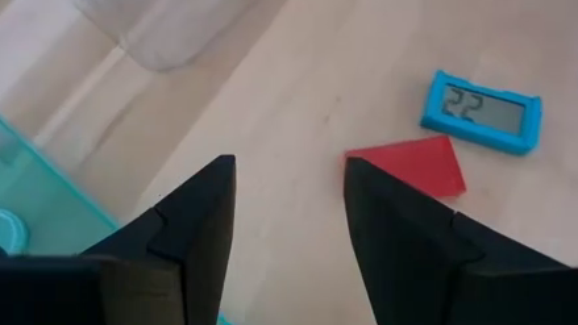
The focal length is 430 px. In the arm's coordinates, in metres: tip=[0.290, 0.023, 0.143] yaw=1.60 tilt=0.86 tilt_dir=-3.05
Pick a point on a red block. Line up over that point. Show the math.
Red block: at (419, 161)
Where the gripper would land: (288, 263)
Error right in the image ≈ 0.078 m
Error up in the image ≈ 0.052 m
Image right, in the arm's axes = (cos(yaw), sin(yaw)) = (cos(1.60), sin(1.60)) = (-0.029, 1.000)
Image up, in the arm's axes = (-sin(yaw), cos(yaw)) = (-1.000, -0.029)
Move = error right · image right + error up · image up = 0.078 · (-0.029, 1.000) + 0.052 · (-1.000, -0.029) = (-0.054, 0.076) m
New position = tip + move = (0.290, 0.023) + (-0.054, 0.076) = (0.236, 0.099) m
Distance to move = √((-0.054)² + 0.076²) = 0.093 m
Already lined up (within 0.02 m)? 0.093 ≥ 0.02, so no
